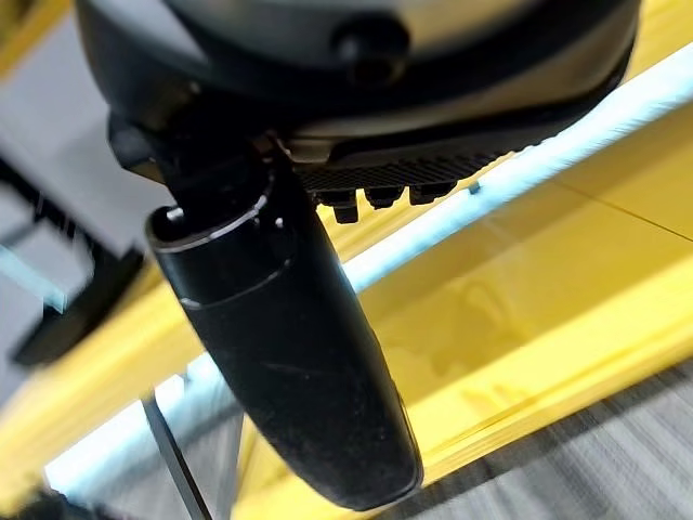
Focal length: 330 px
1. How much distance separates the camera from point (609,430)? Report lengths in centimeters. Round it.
Maybe 55 centimeters.
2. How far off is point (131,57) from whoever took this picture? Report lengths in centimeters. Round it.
Close to 5 centimeters.
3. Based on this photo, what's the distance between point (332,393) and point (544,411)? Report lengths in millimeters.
They're about 490 millimeters apart.
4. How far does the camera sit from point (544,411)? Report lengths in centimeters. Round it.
Around 44 centimeters.
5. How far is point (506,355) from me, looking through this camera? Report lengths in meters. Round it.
It's about 0.52 meters away.
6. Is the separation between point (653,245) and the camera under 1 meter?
yes
